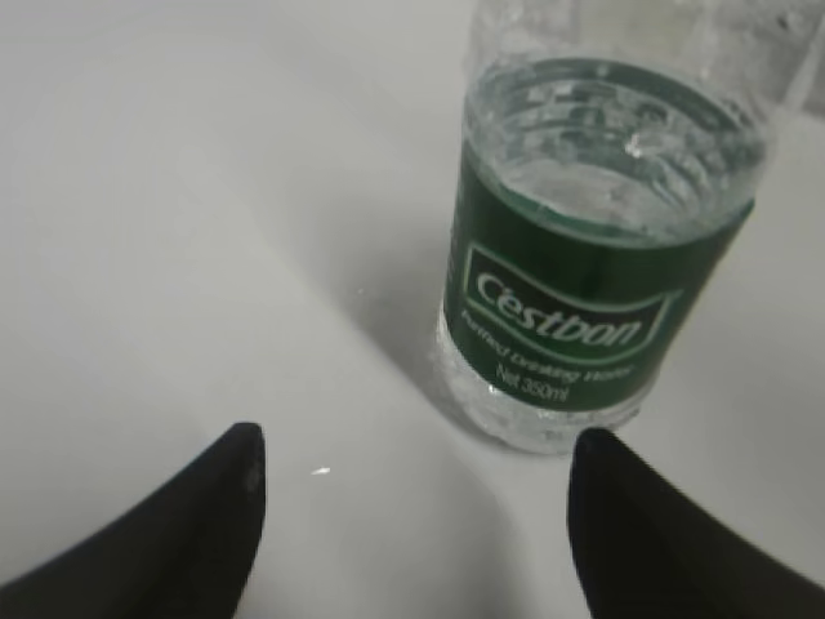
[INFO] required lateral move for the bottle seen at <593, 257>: Right
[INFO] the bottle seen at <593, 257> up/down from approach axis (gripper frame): Up by 3.9 cm
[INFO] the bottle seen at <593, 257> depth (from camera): 11.0 cm
